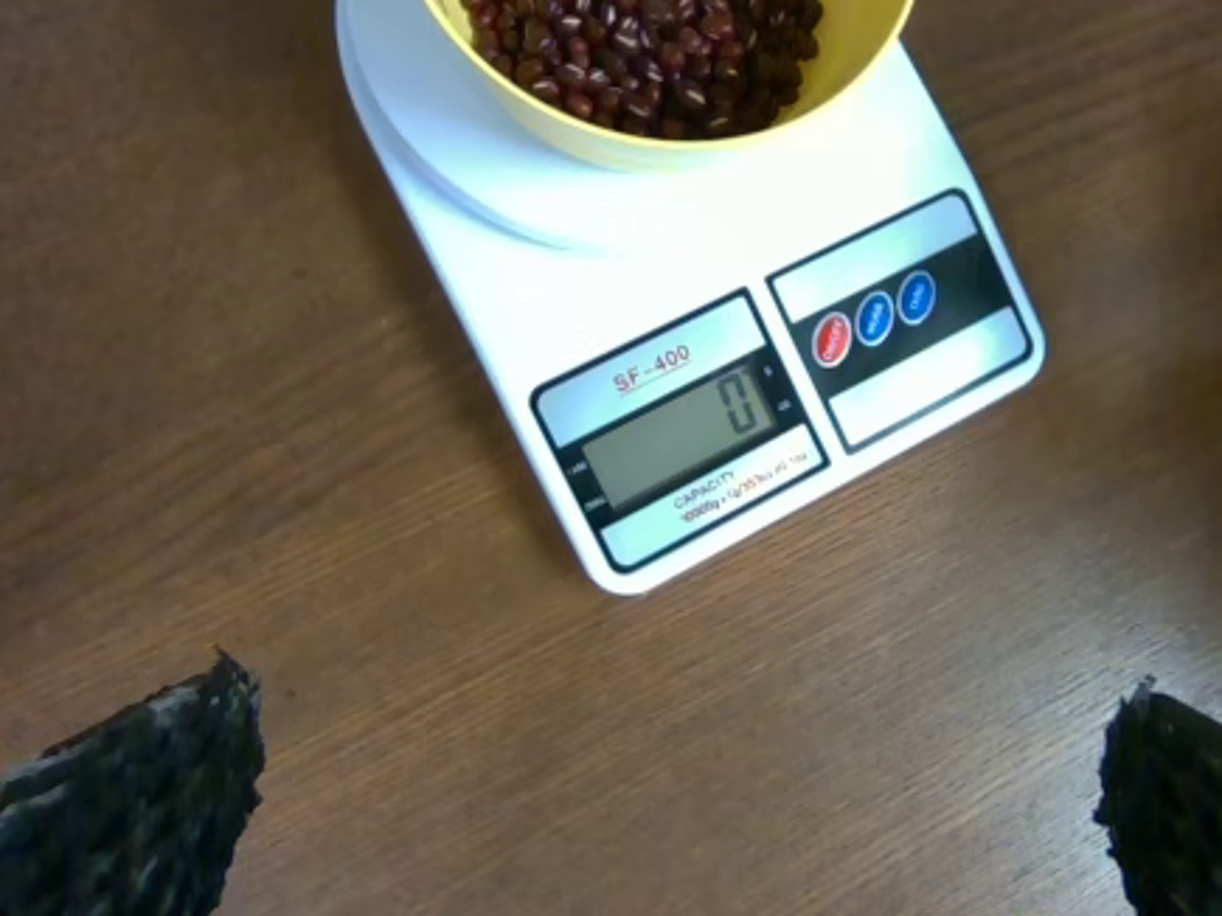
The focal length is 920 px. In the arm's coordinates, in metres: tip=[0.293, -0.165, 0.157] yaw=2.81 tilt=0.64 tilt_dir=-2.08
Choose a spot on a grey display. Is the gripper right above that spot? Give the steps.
Grey display: at (703, 431)
Where the gripper would land: (612, 627)
Gap right in the image ≈ 0.023 m
Gap up in the image ≈ 0.054 m
Image right, in the arm's axes = (cos(yaw), sin(yaw)) = (cos(2.81), sin(2.81)) = (-0.946, 0.326)
Image up, in the arm's axes = (-sin(yaw), cos(yaw)) = (-0.326, -0.946)
Move = gap right · image right + gap up · image up = 0.023 · (-0.946, 0.326) + 0.054 · (-0.326, -0.946) = (-0.039, -0.044) m
Goal = tip + move = (0.293, -0.165) + (-0.039, -0.044) = (0.254, -0.209) m
Distance to move = √((-0.039)² + (-0.044)²) = 0.059 m
Lined up (within 0.02 m)? 0.059 ≥ 0.02, so no
